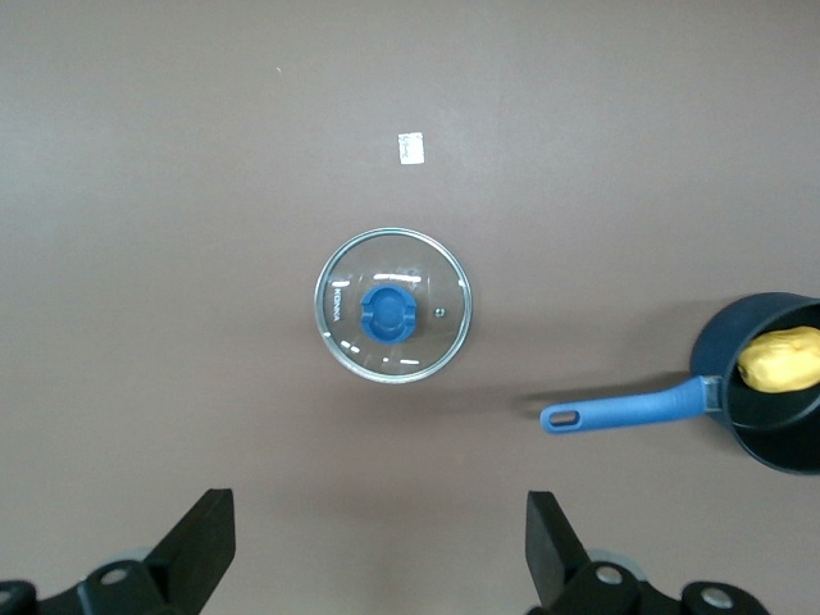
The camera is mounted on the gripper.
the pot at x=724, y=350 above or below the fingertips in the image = above
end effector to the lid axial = 338 millimetres
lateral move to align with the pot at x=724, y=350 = right 307 millimetres
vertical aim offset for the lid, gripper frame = up 40 millimetres
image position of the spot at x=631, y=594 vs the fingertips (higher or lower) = lower
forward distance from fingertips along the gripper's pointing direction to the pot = 309 millimetres
